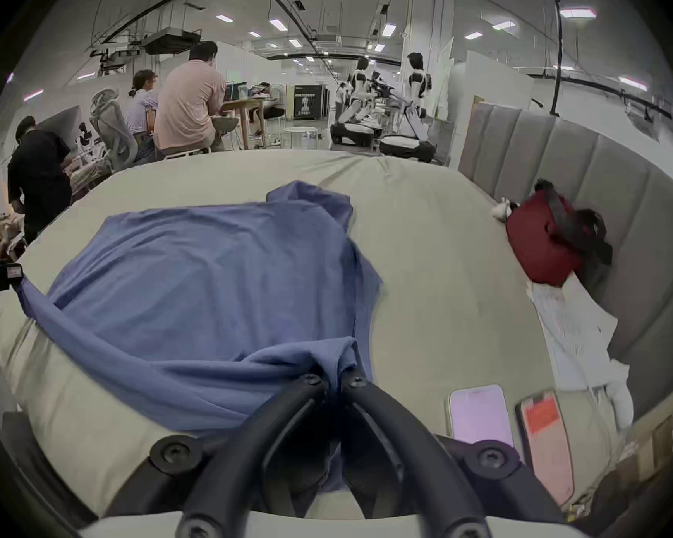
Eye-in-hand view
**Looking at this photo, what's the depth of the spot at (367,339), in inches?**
8.9 inches.

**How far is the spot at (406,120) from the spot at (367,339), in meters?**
3.216 meters.

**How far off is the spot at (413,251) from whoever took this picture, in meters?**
0.354 meters.

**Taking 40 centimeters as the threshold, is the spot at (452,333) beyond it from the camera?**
No.

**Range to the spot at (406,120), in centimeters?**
247.2 centimeters.

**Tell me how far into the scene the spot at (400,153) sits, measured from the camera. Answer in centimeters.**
240.7 centimeters.

